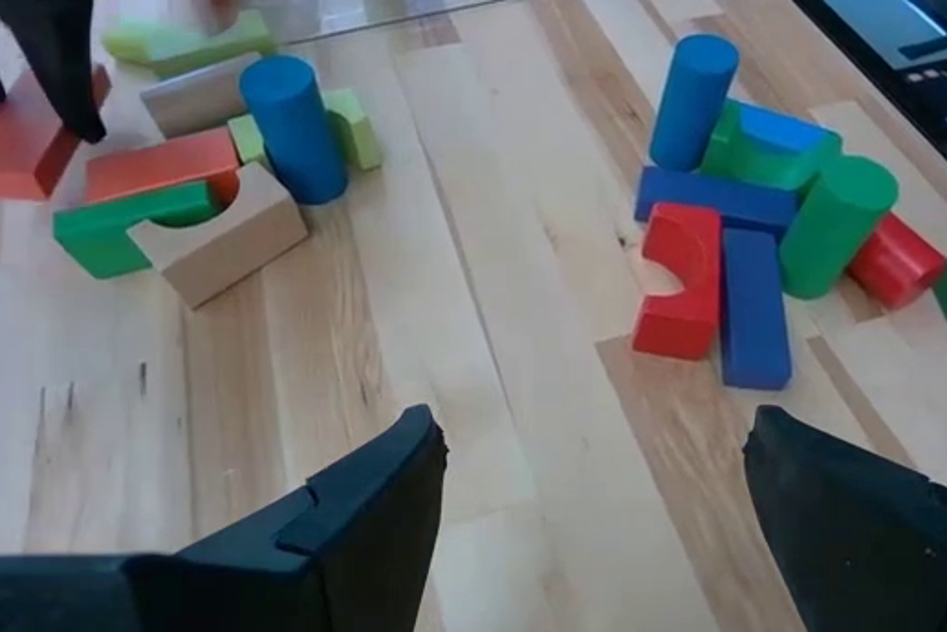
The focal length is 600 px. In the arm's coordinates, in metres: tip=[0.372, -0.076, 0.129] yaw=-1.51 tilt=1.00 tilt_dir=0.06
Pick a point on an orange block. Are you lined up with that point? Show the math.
Orange block: at (10, 165)
Where the gripper would land, going straight down: (571, 597)
Error right in the picture ≈ -0.229 m
Error up in the picture ≈ 0.152 m
Picture right, in the arm's axes = (cos(yaw), sin(yaw)) = (cos(-1.51), sin(-1.51)) = (0.061, -0.998)
Picture up, in the arm's axes = (-sin(yaw), cos(yaw)) = (0.998, 0.061)
Move = error right × picture right + error up × picture up = -0.229 × (0.061, -0.998) + 0.152 × (0.998, 0.061) = (0.138, 0.238) m
Goal = tip + move = (0.372, -0.076) + (0.138, 0.238) = (0.510, 0.162) m
Length of the move = √(0.138² + 0.238²) = 0.275 m
Lined up (within 0.02 m)? 0.275 ≥ 0.02, so no
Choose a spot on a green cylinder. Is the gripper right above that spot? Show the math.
Green cylinder: at (852, 195)
Where the gripper would land, going straight down: (571, 597)
Error right in the picture ≈ 0.109 m
Error up in the picture ≈ 0.128 m
Picture right, in the arm's axes = (cos(yaw), sin(yaw)) = (cos(-1.51), sin(-1.51)) = (0.061, -0.998)
Picture up, in the arm's axes = (-sin(yaw), cos(yaw)) = (0.998, 0.061)
Move = error right × picture right + error up × picture up = 0.109 × (0.061, -0.998) + 0.128 × (0.998, 0.061) = (0.134, -0.101) m
Goal = tip + move = (0.372, -0.076) + (0.134, -0.101) = (0.506, -0.177) m
Length of the move = √(0.134² + (-0.101)²) = 0.168 m
Lined up (within 0.02 m)? 0.168 ≥ 0.02, so no
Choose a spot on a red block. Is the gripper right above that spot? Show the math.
Red block: at (676, 321)
Where the gripper would land, going straight down: (571, 597)
Error right in the picture ≈ 0.043 m
Error up in the picture ≈ 0.094 m
Picture right, in the arm's axes = (cos(yaw), sin(yaw)) = (cos(-1.51), sin(-1.51)) = (0.061, -0.998)
Picture up, in the arm's axes = (-sin(yaw), cos(yaw)) = (0.998, 0.061)
Move = error right × picture right + error up × picture up = 0.043 × (0.061, -0.998) + 0.094 × (0.998, 0.061) = (0.096, -0.037) m
Goal = tip + move = (0.372, -0.076) + (0.096, -0.037) = (0.468, -0.113) m
Length of the move = √(0.096² + (-0.037)²) = 0.103 m
Lined up (within 0.02 m)? 0.103 ≥ 0.02, so no
